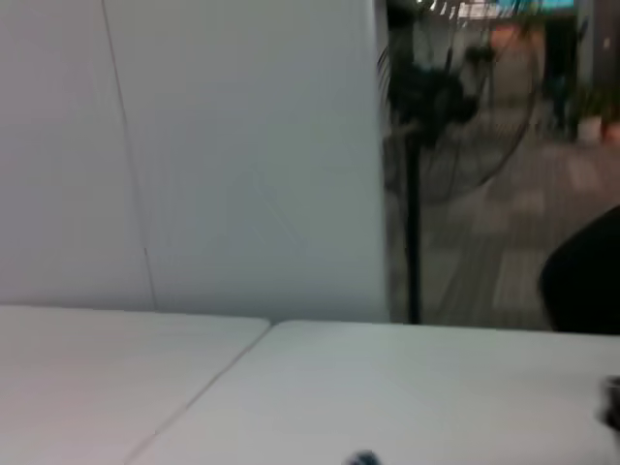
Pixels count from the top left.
[request] Where in the image can you see a white wall panel?
[reply] (x=243, y=145)
[request] Find which of the point at (x=452, y=218) and the standing fan lies farther from the camera. Tell me briefly.
[reply] The point at (x=452, y=218) sits farther back.
[request] For this photo, is the point at (x=478, y=309) or the point at (x=459, y=255) closer to the camera? Tell me briefly.
[reply] It looks like the point at (x=478, y=309) is nearer.
